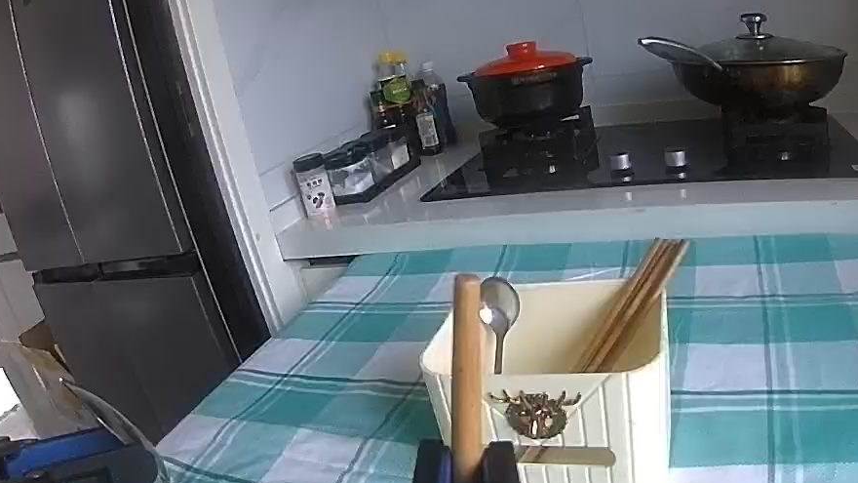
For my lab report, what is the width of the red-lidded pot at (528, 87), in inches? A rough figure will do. Somewhere near 8 inches.
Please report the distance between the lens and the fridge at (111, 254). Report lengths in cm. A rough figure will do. Around 117 centimetres.
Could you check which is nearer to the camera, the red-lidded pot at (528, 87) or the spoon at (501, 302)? It looks like the spoon is nearer.
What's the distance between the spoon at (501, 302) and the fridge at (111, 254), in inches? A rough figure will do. They're about 42 inches apart.
